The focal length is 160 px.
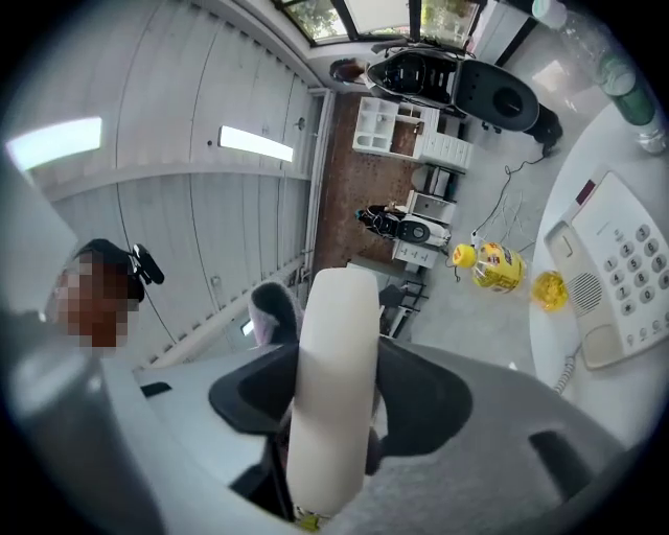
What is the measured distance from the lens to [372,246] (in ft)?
11.11

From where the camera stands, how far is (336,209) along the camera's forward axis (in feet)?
10.98

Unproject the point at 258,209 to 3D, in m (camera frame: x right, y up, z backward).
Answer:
(-1.219, 0.848, -2.272)

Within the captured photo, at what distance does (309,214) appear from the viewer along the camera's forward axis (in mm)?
3170

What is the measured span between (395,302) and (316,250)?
229.5 centimetres

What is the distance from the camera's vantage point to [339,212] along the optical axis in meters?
3.35

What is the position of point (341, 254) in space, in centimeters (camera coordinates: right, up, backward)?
(13.2, 20.5, -373.4)

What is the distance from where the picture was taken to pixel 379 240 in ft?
10.76

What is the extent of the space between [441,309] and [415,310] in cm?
80.8

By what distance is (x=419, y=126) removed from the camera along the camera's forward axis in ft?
6.68

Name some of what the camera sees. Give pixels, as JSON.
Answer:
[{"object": "handset", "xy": [332, 366]}]

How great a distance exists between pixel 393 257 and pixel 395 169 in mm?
1686

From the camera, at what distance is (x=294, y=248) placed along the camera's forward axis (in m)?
3.71

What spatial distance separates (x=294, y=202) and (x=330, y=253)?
57.61 inches

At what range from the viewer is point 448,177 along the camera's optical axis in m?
2.25

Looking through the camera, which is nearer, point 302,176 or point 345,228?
point 302,176

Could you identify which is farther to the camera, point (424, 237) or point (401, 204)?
point (401, 204)

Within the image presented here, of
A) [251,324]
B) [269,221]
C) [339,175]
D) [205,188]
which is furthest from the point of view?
[339,175]
